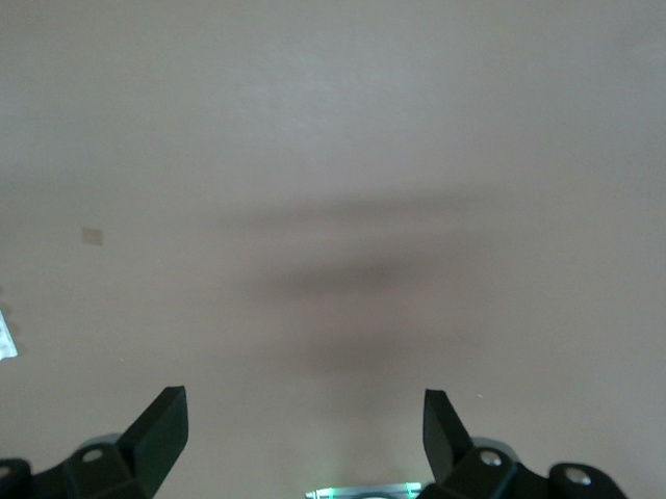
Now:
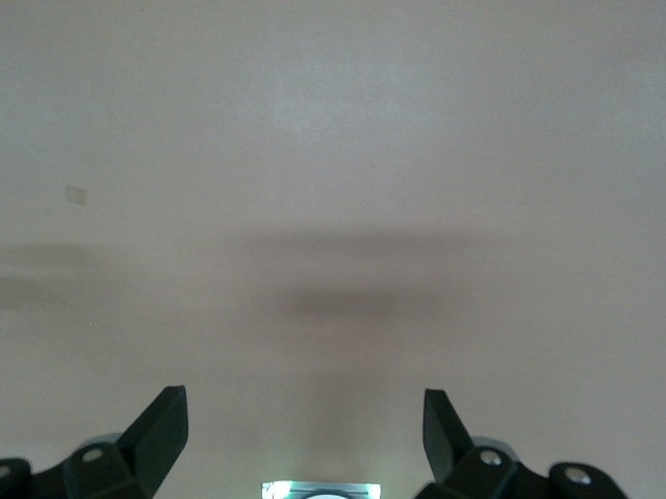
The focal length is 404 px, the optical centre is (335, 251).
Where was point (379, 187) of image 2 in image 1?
[393, 197]
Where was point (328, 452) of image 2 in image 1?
[366, 456]
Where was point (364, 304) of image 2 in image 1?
[388, 312]
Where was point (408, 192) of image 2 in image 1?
[422, 199]
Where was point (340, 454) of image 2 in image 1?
[378, 457]
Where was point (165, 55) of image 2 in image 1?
[166, 88]
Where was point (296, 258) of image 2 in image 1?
[317, 275]
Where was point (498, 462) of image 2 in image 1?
on the gripper
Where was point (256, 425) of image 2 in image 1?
[293, 438]
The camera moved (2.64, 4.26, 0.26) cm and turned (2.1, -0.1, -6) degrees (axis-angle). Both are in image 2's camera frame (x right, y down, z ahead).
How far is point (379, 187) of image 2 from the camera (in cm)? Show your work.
Same point in image 1: (393, 197)
Lens distortion: small
With the camera's turn undone = (393, 197) rotated by (-2.1, 0.1, 6) degrees = (398, 218)
Disparity in y = 218 − 187 = 31 px
Pixels from centre = 218 − 251 = -33 px
Depth = (focal length × move down − pixels from centre × move ahead) ÷ disparity = (404 × 4.26 − (-33) × 0.26) ÷ 31 = (1721.04 − (-8.58)) ÷ 31 = 1729.62 ÷ 31 = 55.8 cm
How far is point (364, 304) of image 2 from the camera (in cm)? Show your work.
Same point in image 1: (388, 312)
Lens distortion: small
With the camera's turn undone = (388, 312) rotated by (-2.1, 0.1, 6) degrees = (382, 333)
Disparity in y = 333 − 304 = 29 px
Pixels from centre = 333 − 251 = 82 px
Depth = (focal length × move down − pixels from centre × move ahead) ÷ disparity = (404 × 4.26 − 82 × 0.26) ÷ 29 = (1721.04 − 21.32) ÷ 29 = 1699.72 ÷ 29 = 58.6 cm
